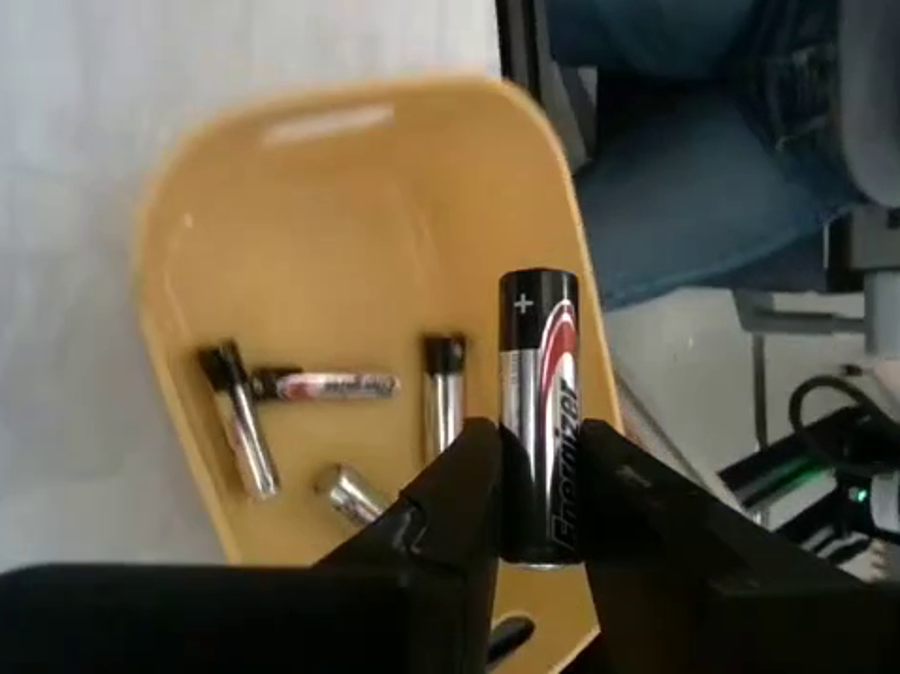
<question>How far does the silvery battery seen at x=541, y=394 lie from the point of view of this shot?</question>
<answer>9.2 cm.</answer>
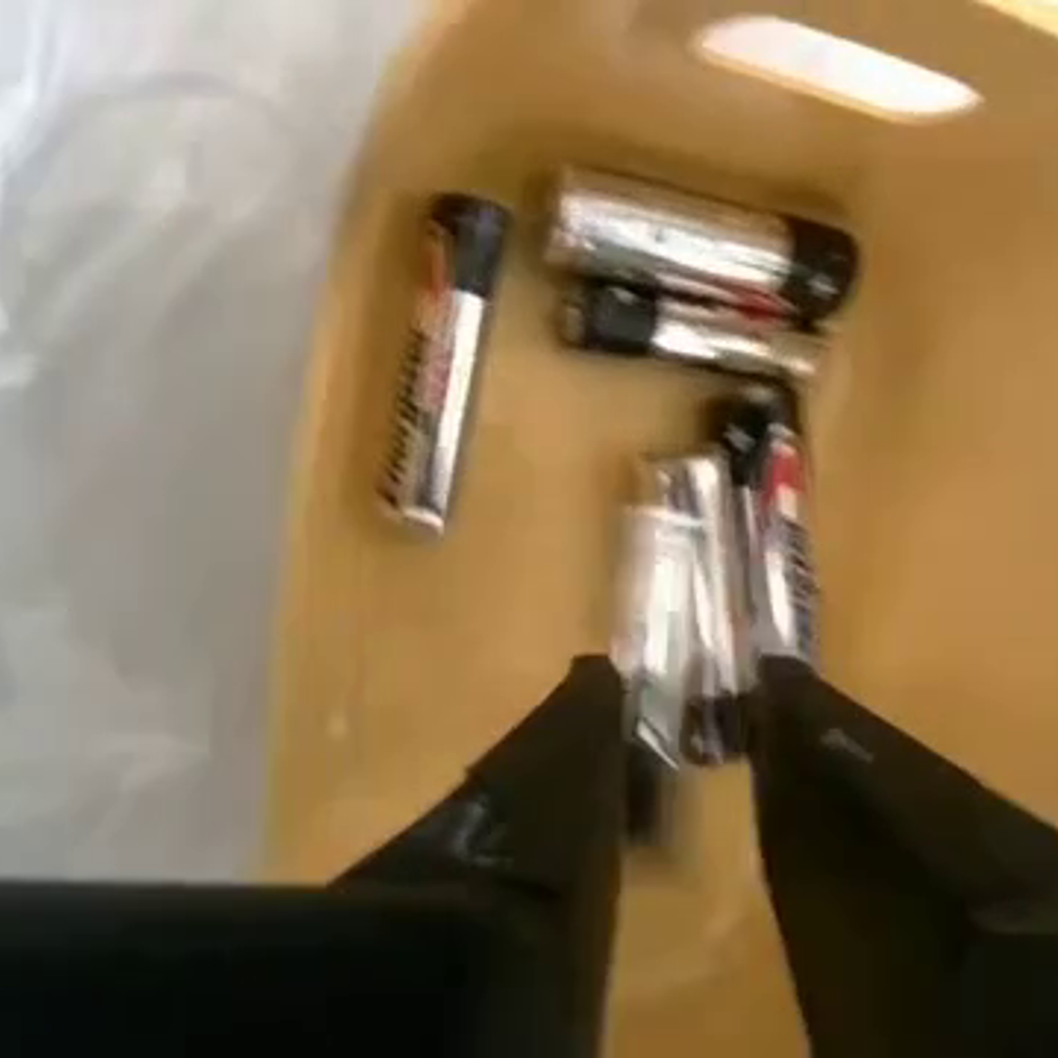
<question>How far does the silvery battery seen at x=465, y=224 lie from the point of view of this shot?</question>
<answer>12.8 cm.</answer>
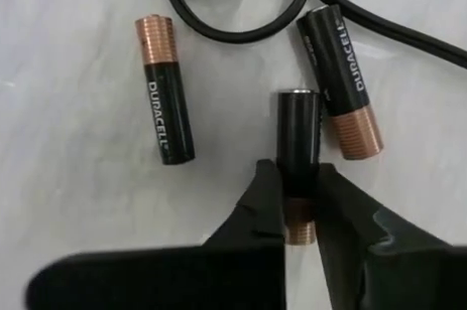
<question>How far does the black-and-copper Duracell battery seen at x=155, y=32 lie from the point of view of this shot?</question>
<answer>9.4 cm.</answer>
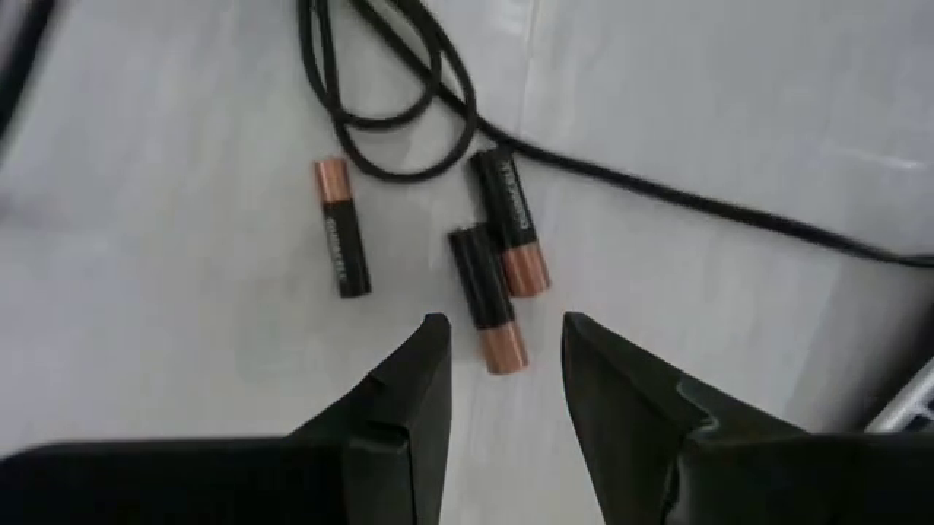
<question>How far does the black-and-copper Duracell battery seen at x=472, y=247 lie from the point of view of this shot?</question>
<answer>15.0 cm.</answer>
